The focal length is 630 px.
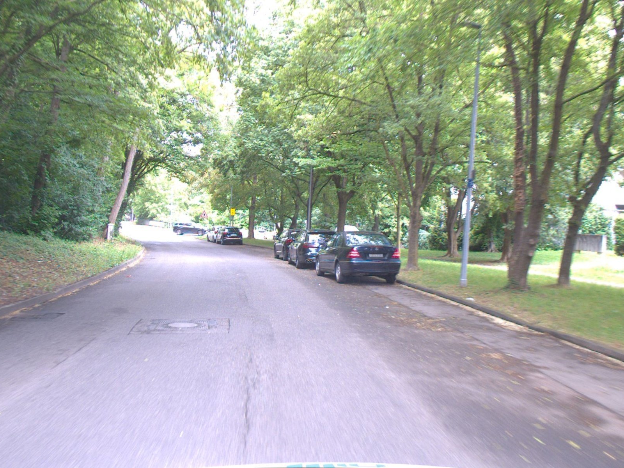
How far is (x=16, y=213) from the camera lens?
2750 cm

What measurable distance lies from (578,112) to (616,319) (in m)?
9.96

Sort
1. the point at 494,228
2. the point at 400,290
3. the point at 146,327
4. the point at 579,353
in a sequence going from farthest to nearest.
the point at 494,228 > the point at 400,290 > the point at 146,327 > the point at 579,353

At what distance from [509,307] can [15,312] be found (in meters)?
8.87

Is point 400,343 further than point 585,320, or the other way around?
point 585,320

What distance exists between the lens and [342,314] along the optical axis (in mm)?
11263

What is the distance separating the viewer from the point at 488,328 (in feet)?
32.0

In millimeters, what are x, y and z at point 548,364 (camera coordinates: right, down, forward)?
(2696, 1421, 7242)

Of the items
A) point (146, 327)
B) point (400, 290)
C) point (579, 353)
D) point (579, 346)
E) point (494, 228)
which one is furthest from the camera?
point (494, 228)

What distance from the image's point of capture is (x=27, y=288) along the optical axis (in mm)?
12811

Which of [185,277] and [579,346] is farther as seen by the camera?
[185,277]

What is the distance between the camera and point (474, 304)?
1257 cm

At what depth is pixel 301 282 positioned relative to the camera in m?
17.9

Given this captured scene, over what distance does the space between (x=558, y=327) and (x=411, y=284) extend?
23.2 feet

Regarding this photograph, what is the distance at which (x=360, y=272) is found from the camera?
17055 millimetres

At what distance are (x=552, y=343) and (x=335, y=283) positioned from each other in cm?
944

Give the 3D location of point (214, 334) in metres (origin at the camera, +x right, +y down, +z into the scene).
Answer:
(-1.38, 1.35, 8.88)

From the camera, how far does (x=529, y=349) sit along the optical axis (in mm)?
8153

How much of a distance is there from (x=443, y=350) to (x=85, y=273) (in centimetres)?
1292

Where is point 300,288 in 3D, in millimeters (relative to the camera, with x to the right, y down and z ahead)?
(-284, 1321, 15984)

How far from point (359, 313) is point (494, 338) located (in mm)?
3058

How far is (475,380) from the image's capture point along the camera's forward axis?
647 cm

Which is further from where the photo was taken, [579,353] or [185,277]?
[185,277]
